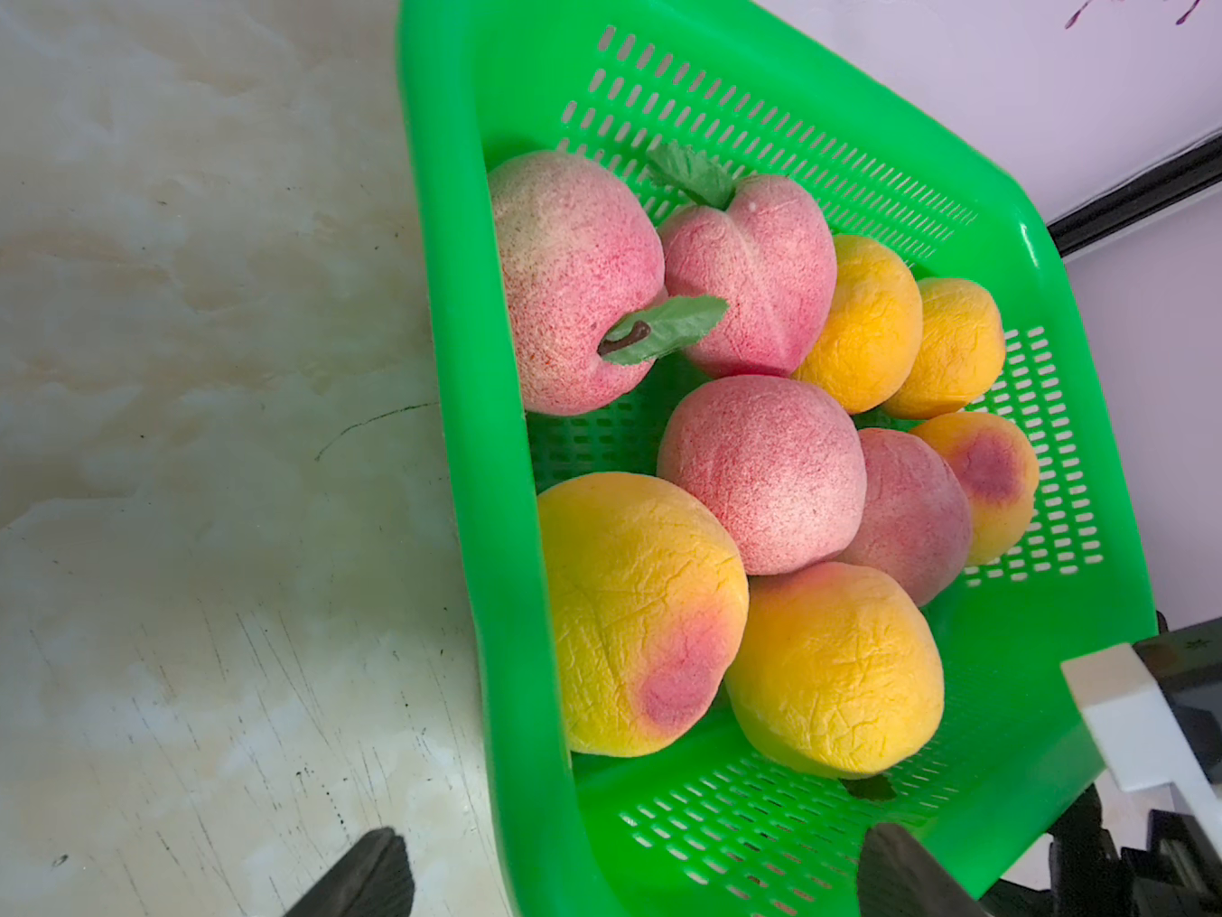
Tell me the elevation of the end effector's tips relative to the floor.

~11 centimetres

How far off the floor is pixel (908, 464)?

~6 centimetres

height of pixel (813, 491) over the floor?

~7 centimetres

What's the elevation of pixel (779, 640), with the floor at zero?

~6 centimetres

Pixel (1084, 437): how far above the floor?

~9 centimetres

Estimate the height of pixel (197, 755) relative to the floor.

~0 centimetres

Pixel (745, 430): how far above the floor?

~6 centimetres

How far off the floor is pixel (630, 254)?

~7 centimetres

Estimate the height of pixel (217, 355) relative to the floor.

~0 centimetres

